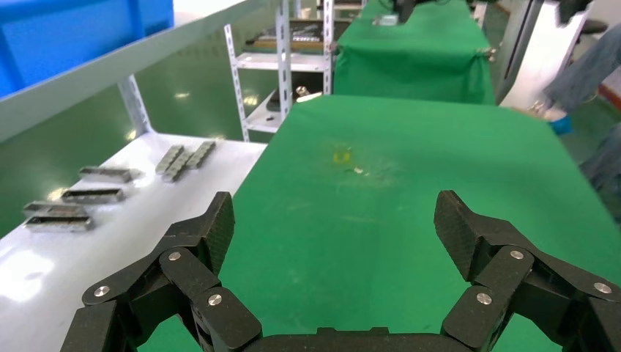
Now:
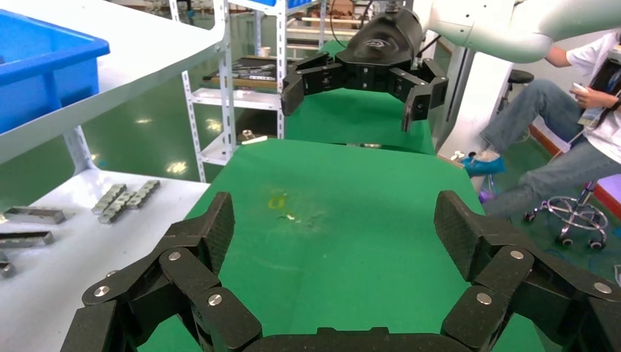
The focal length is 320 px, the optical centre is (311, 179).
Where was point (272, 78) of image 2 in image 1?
[316, 39]
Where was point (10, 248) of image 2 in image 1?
[88, 204]
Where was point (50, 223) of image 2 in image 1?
[119, 182]
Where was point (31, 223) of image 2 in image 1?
[102, 182]
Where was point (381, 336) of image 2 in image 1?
on the gripper
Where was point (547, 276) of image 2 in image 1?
on the gripper
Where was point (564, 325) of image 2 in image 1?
on the gripper
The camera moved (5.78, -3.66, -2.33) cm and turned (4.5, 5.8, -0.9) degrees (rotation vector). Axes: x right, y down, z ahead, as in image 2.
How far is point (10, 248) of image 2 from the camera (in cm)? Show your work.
In image 1: (88, 204)
Lens distortion: small
Corrected for the turn = (88, 204) rotated by (-4.5, -5.8, 0.9) degrees = (33, 229)
Shift in x = 33 - 10 = 23 px
Pixels from centre = 33 - 311 = -278 px
Depth = (focal length × move right - pixels from centre × move ahead) / shift = (320 × 5.78 - (-278) × (-2.33)) / 23 = (1849.6 - 647.74) / 23 = 1201.86 / 23 = 52.3 cm
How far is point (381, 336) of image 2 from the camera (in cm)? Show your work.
In image 1: it moves with the camera, so can't triangulate
Depth ≈ 7.2 cm
